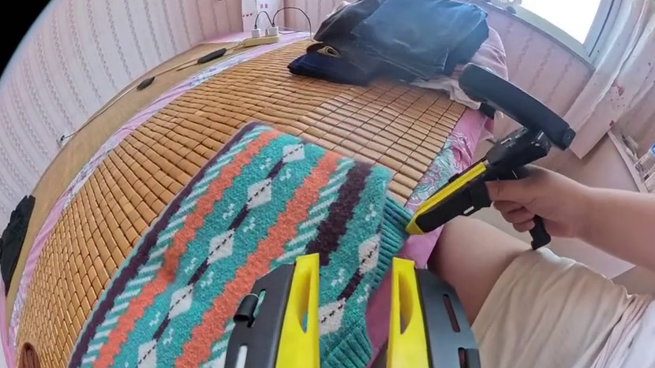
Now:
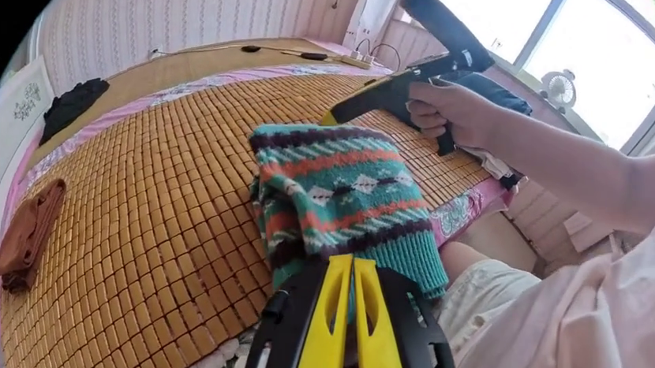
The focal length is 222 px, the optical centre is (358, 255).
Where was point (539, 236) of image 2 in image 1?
hidden
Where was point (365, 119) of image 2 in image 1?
[284, 99]
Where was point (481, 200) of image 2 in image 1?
[468, 145]
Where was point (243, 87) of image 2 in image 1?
[137, 134]
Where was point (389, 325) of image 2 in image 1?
moved
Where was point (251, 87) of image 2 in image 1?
[145, 130]
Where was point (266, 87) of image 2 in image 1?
[160, 119]
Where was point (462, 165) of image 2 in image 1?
[428, 108]
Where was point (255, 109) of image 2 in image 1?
[150, 158]
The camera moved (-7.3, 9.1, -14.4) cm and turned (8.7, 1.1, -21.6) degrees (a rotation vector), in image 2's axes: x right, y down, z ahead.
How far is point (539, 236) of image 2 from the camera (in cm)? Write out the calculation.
Same point in image 1: hidden, so can't triangulate
Depth by eye ≈ 134.6 cm
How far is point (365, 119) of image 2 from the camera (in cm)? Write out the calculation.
Same point in image 1: (284, 99)
Lens distortion: too large to triangulate
Depth by eye ≈ 61.2 cm
